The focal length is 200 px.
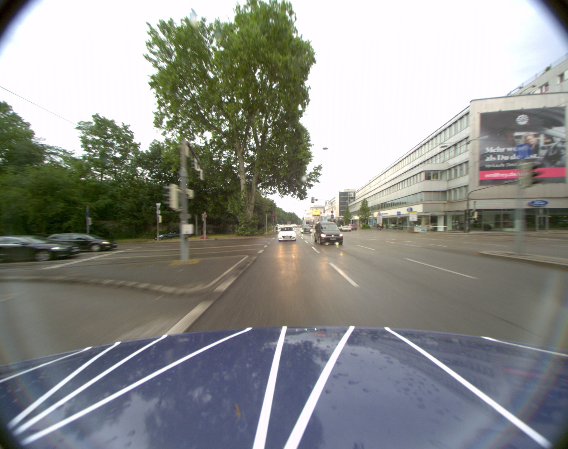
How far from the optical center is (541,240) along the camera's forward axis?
16.8 metres

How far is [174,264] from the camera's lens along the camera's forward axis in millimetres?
8600

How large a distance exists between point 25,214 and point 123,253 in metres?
18.3

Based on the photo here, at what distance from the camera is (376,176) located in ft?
239

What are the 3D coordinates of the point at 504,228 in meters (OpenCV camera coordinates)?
(32.85, 0.24, 29.85)

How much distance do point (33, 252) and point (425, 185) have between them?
148 ft

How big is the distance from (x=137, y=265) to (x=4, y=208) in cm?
2447

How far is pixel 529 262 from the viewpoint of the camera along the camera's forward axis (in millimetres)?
6878

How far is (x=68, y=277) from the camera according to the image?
6994mm

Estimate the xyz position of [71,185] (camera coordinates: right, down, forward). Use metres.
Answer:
(-27.21, -5.28, 25.44)

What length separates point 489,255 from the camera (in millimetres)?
8466

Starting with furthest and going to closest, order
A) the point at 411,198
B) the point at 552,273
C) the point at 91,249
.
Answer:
1. the point at 411,198
2. the point at 91,249
3. the point at 552,273

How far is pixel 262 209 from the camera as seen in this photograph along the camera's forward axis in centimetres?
4706

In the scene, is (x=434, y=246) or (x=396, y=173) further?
(x=396, y=173)

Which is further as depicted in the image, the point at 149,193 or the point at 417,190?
the point at 417,190

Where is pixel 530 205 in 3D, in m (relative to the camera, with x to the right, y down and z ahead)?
(33.37, -2.89, 27.13)

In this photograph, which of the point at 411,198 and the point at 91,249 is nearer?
the point at 91,249

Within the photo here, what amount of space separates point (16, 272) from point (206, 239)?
1612 centimetres

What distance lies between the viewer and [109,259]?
12.1 metres

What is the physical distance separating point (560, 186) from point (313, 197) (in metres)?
34.3

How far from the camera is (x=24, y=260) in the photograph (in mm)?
10675

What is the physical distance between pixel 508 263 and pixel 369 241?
10009 mm

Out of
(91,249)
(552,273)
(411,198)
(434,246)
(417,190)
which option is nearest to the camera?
(552,273)
